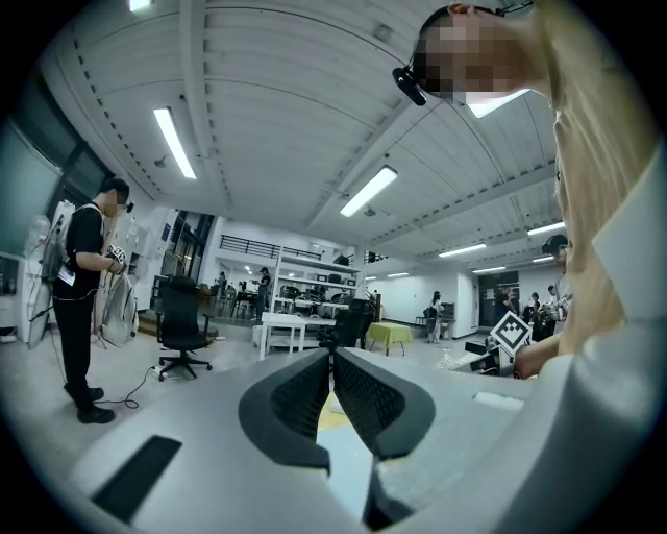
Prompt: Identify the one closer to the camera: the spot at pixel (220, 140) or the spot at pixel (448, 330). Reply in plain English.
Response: The spot at pixel (220, 140) is closer.

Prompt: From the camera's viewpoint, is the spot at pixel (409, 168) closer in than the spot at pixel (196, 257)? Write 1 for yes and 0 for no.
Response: 1

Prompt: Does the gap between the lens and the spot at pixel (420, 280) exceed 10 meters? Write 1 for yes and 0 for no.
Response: 0

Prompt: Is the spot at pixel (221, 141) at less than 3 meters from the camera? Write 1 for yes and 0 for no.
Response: 1

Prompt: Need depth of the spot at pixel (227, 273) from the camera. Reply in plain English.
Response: 5.4 meters, roughly.

